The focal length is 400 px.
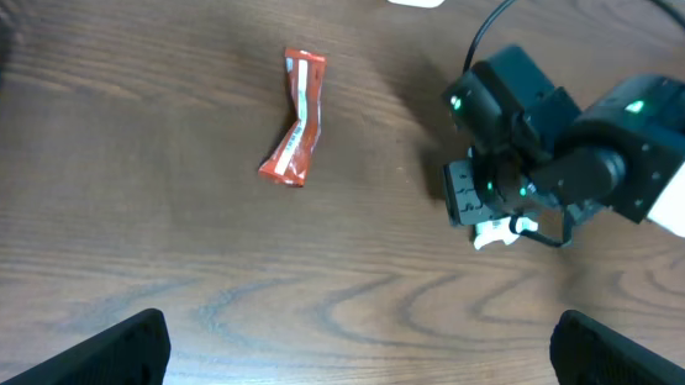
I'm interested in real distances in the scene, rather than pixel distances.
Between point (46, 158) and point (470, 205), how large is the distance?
1.347 ft

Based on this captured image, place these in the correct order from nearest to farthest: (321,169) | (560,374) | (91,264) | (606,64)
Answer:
1. (560,374)
2. (91,264)
3. (321,169)
4. (606,64)

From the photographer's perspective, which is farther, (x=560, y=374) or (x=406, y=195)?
(x=406, y=195)

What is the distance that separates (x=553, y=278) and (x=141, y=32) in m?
0.582

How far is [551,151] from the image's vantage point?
10.73 inches

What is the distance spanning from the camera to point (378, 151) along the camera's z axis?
1.605 ft

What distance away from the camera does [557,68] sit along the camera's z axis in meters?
0.610

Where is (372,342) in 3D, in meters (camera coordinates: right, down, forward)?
(0.033, 0.163, 0.436)

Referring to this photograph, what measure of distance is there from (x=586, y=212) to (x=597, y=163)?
0.094m

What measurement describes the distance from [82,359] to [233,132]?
0.393 m

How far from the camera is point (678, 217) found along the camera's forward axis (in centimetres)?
22.5

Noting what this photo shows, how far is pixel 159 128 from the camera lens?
1.391ft

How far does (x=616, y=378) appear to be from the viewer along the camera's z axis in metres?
0.070

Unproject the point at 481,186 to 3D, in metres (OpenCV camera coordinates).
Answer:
(0.136, -0.005, 0.384)

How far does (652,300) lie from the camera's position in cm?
56.2

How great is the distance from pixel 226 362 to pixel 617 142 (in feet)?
1.232

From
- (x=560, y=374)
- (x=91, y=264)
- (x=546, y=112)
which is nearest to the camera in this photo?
(x=560, y=374)

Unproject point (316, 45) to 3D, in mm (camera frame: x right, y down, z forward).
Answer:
(-32, -183, 498)

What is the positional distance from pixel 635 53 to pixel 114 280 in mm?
849

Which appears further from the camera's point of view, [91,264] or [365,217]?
[365,217]

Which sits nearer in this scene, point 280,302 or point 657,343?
point 280,302

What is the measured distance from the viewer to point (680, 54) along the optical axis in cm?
71.2

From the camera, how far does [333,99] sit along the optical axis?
48.8 cm
